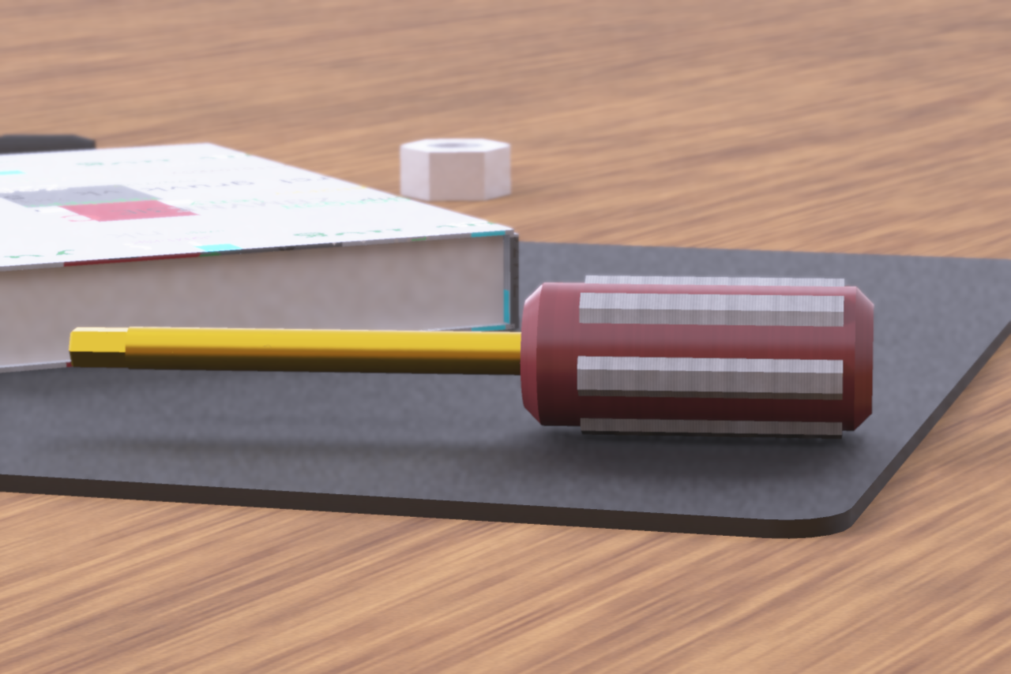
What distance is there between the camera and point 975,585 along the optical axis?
0.480m

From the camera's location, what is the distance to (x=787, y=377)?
1.828ft

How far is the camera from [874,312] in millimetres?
698

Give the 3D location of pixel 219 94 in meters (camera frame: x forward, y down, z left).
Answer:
(1.186, -0.086, 0.101)

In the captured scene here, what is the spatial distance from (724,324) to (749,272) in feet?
0.631

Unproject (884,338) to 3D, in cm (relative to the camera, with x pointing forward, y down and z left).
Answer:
(66.6, 0.0, -7.5)

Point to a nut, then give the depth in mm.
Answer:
[455,170], 895 mm

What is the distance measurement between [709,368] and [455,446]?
0.045 meters

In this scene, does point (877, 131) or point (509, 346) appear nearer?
point (509, 346)

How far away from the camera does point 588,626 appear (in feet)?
1.503

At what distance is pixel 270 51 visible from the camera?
1357 millimetres

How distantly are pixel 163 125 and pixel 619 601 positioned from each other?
2.083ft

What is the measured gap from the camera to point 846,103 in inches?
45.05

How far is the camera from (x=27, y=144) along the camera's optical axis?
96.5cm

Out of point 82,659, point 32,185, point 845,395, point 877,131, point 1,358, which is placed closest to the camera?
point 82,659

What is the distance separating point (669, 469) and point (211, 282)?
0.139 meters

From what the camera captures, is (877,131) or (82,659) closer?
(82,659)

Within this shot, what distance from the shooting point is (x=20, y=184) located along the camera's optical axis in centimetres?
75.0
